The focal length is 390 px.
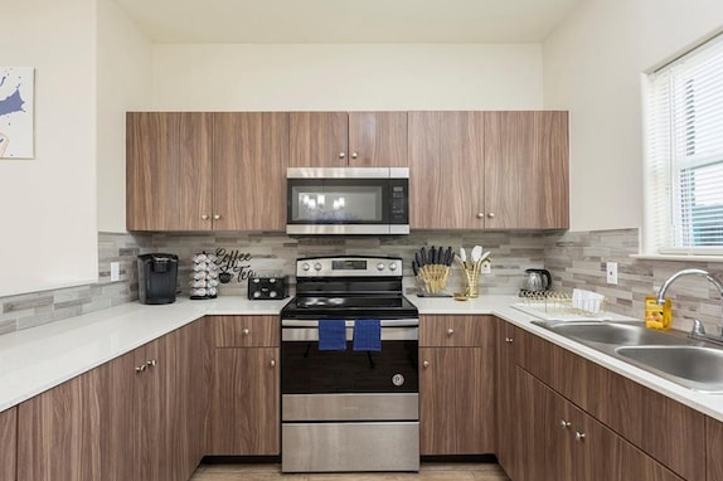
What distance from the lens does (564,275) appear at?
8.41 ft

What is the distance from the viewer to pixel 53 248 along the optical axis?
6.83 feet

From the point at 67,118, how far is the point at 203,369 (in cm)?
156

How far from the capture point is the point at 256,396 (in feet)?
7.10

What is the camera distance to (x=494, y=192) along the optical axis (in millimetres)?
2526

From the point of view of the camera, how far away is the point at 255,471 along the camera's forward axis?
217 centimetres

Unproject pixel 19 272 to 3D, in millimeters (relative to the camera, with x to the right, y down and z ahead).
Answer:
(-1827, 172, 2059)

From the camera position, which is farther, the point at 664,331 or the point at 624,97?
the point at 624,97

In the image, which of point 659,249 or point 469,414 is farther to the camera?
point 469,414

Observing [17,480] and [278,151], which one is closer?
[17,480]

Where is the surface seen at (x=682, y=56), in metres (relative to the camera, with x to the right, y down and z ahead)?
(1.33, -0.77, 1.67)

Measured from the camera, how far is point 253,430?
7.10ft

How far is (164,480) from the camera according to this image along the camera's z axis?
1.69 metres

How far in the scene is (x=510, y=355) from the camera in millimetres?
2006

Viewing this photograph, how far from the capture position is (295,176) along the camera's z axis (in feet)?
7.93

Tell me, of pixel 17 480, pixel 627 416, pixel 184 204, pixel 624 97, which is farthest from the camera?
pixel 184 204

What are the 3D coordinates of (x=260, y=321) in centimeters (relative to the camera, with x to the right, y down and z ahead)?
(-57, 46, 219)

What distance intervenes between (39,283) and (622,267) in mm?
3015

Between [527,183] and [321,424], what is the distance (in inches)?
75.3

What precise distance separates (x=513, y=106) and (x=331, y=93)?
1.29 metres

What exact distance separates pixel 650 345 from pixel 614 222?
794 millimetres

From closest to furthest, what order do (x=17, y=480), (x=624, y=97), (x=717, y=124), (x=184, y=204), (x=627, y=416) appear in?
(x=17, y=480)
(x=627, y=416)
(x=717, y=124)
(x=624, y=97)
(x=184, y=204)

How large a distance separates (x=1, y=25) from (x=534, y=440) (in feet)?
11.2
